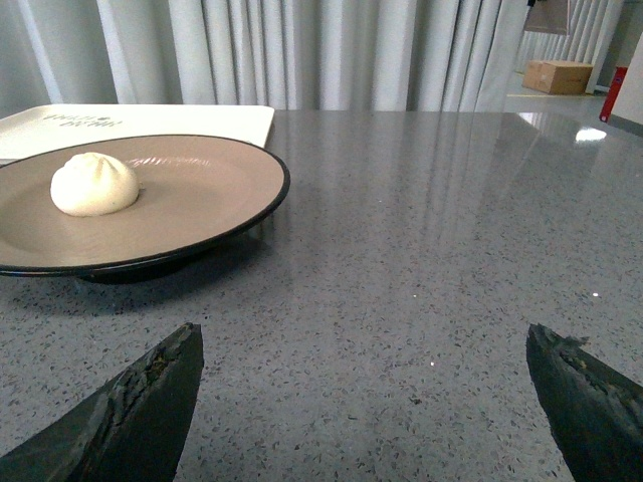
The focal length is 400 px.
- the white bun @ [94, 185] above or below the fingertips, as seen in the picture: Above.
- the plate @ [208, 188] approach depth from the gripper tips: 23 cm.
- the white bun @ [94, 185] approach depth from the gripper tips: 18 cm.
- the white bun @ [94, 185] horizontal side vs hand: Left.
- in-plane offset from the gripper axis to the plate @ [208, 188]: Left 10 cm, down 5 cm.
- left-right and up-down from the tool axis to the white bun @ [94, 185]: Left 17 cm, down 3 cm.
